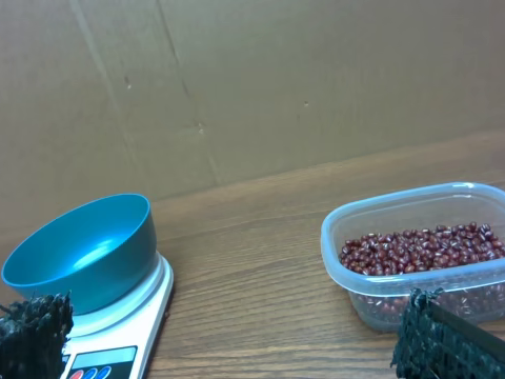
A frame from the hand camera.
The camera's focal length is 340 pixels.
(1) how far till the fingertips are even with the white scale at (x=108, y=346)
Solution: Around 16.2 cm forward.
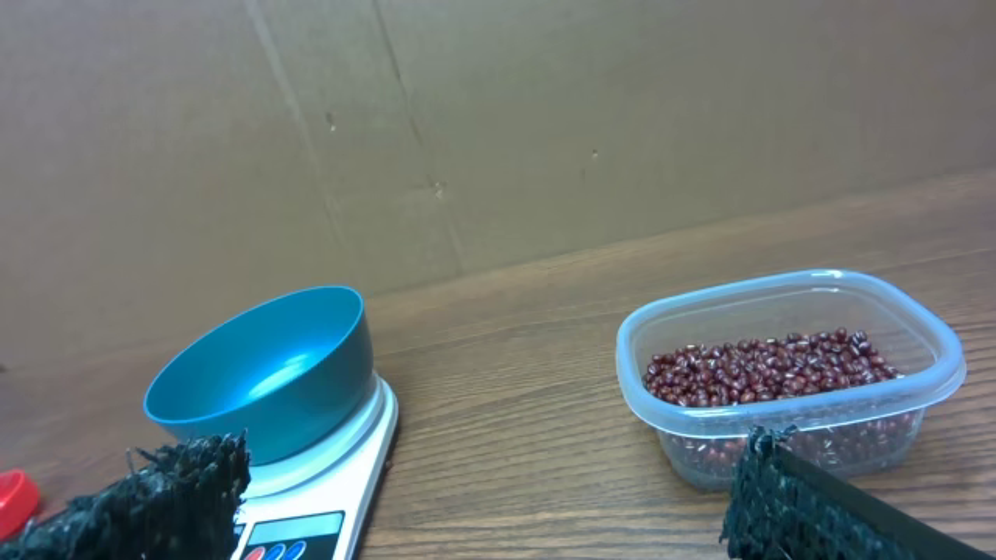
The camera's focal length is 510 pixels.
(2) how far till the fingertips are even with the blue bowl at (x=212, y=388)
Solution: Around 26.7 cm forward.
